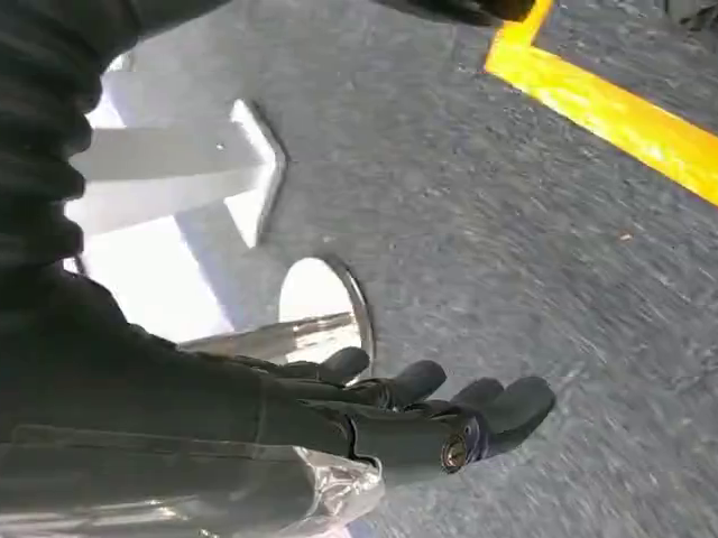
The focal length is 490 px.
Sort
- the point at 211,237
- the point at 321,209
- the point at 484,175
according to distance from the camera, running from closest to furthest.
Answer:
the point at 484,175 < the point at 321,209 < the point at 211,237

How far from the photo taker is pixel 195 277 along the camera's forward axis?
5.326 feet

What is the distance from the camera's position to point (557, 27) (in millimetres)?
566

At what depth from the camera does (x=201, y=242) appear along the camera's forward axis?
154.2cm

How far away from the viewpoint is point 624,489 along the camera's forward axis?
0.58 meters

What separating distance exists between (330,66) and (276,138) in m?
0.24

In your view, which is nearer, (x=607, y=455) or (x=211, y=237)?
(x=607, y=455)

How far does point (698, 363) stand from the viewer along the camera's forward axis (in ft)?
1.63

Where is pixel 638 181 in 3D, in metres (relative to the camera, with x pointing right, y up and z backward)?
(0.315, 0.100, -0.518)

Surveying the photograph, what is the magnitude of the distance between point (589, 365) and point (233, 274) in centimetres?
103.1

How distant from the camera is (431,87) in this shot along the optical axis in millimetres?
738

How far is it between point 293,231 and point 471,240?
1.655 ft

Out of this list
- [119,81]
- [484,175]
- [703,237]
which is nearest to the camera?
[703,237]

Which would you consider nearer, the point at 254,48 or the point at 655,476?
the point at 655,476

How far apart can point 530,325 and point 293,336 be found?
473 millimetres

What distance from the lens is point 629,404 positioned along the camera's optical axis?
1.848 ft

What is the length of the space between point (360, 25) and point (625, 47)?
475 mm

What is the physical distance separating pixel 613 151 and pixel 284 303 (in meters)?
0.79

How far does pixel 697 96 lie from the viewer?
0.46m

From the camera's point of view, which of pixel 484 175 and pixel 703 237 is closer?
pixel 703 237

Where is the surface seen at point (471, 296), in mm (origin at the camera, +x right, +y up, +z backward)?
(174, -43, -736)

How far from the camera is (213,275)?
4.958 feet

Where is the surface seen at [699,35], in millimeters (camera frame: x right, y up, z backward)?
(338, 233, -449)
